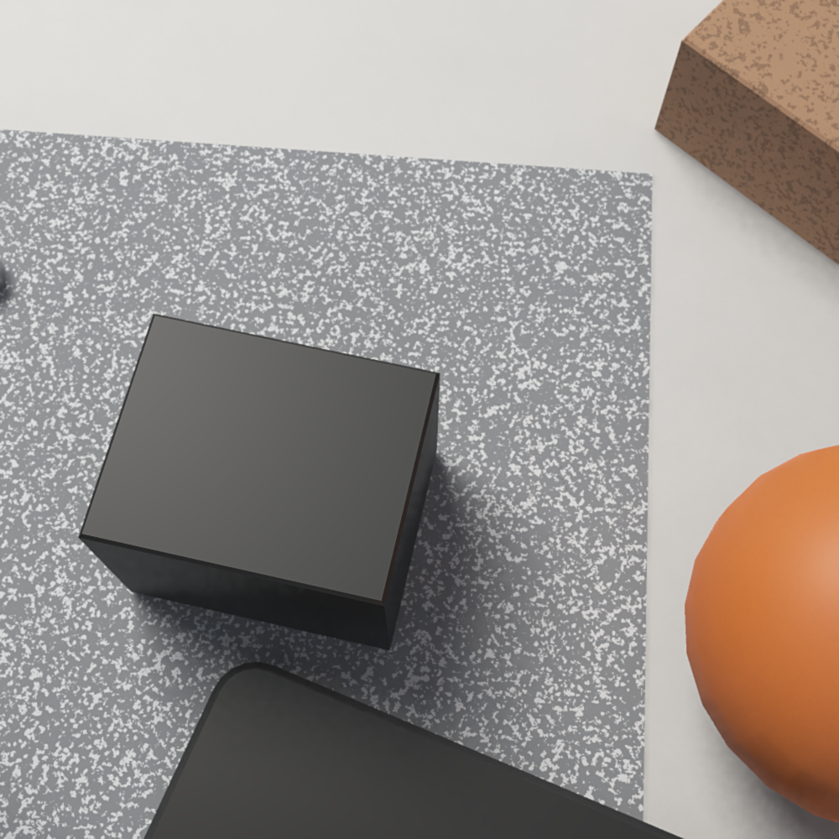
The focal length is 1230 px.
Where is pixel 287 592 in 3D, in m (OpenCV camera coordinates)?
(-0.028, 0.037, 0.263)

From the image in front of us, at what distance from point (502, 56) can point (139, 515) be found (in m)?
0.185

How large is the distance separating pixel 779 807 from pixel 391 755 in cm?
9.2

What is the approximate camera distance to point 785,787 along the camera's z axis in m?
0.250

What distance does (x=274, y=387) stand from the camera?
0.885 ft

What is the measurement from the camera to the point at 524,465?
1.046 feet

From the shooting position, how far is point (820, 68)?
314mm

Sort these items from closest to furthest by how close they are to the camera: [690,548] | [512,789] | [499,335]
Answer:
[512,789] → [690,548] → [499,335]

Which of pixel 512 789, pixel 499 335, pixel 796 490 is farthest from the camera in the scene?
pixel 499 335

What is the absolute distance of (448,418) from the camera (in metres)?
0.323

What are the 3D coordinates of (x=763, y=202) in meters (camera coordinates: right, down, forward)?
(0.096, -0.060, 0.343)

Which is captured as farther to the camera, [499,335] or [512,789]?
[499,335]

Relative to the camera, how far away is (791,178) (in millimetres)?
326

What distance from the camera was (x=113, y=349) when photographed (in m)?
0.330

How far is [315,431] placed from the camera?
0.266m

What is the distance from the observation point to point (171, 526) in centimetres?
25.9

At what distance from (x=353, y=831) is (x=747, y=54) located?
0.214 m

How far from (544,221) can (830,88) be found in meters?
0.081

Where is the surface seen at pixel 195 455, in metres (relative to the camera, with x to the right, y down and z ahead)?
(-0.048, 0.008, 0.264)

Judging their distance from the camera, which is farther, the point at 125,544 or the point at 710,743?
the point at 710,743

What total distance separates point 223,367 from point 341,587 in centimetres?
5.6

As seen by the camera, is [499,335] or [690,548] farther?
[499,335]

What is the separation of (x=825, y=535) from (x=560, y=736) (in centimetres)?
8.9
